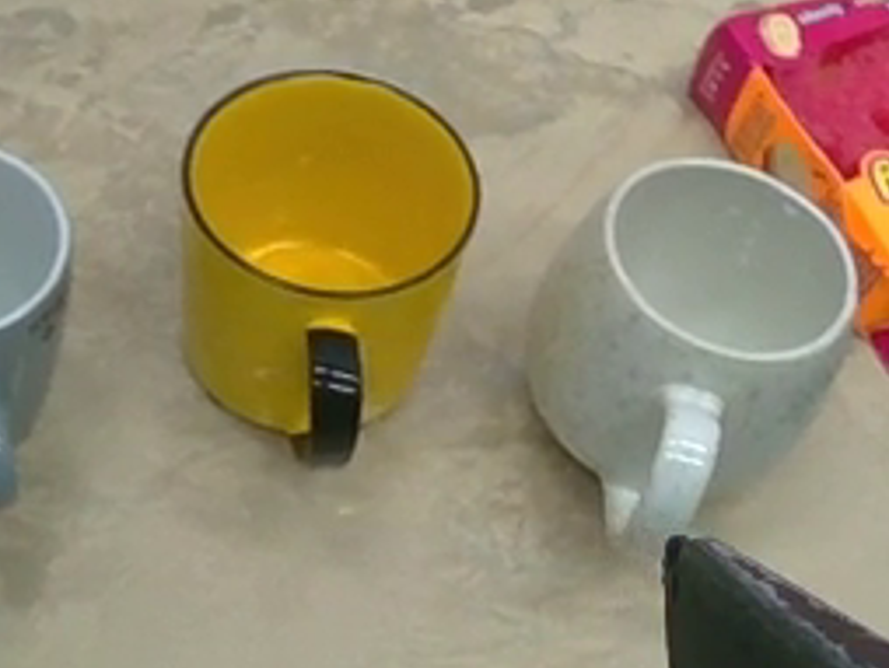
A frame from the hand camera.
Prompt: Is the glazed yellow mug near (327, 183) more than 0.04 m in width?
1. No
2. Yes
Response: 2

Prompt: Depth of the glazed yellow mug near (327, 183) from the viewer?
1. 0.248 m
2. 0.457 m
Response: 2

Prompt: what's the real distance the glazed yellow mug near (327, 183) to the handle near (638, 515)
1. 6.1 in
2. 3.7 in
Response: 1

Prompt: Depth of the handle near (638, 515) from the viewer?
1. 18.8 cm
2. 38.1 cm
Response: 2

